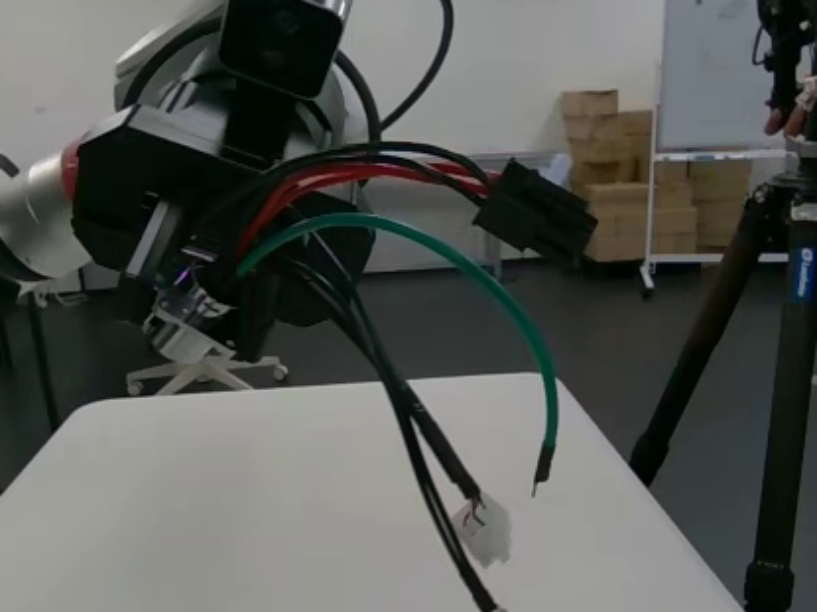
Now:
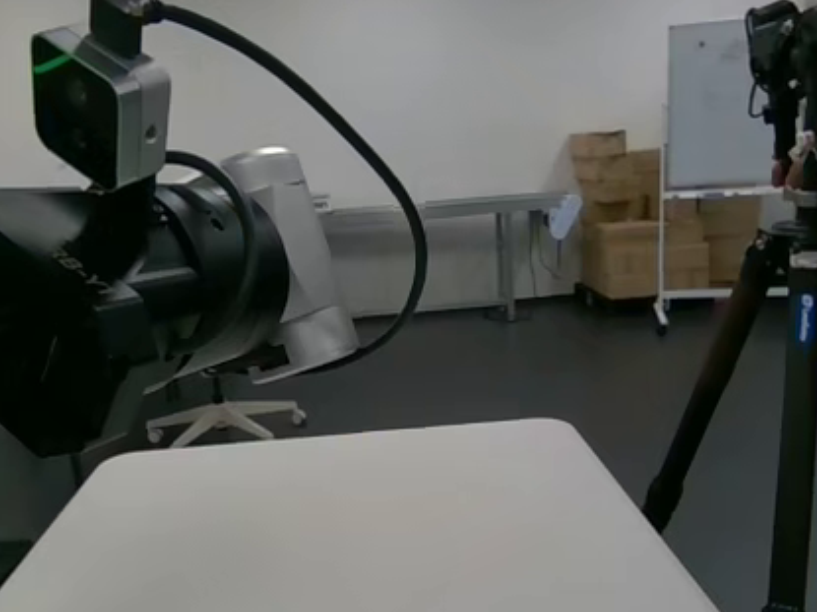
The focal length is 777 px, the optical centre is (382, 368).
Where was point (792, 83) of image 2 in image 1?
[803, 25]
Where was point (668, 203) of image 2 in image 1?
[658, 165]
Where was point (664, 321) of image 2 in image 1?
[650, 285]
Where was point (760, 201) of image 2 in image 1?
[751, 165]
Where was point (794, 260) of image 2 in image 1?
[795, 213]
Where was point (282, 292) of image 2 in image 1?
hidden
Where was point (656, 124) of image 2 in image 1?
[649, 85]
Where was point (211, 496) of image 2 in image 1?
[191, 444]
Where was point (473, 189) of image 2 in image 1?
[462, 146]
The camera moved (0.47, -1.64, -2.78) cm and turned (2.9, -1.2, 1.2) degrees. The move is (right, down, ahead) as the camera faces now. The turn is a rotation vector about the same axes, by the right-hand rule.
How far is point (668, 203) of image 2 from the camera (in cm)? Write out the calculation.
Same point in image 1: (658, 165)
Lens distortion: small
Corrected for the turn = (658, 165) rotated by (-2.9, 1.2, -1.2) degrees = (669, 199)
Shift in y = 199 - 203 = -4 px, too small to triangulate
Depth by eye ≈ 479.3 cm
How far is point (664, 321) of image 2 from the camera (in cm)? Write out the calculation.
Same point in image 1: (650, 285)
Lens distortion: small
Corrected for the turn = (650, 285) rotated by (-2.9, 1.2, -1.2) degrees = (666, 318)
Shift in y = 318 - 321 = -3 px, too small to triangulate
Depth by eye ≈ 478.9 cm
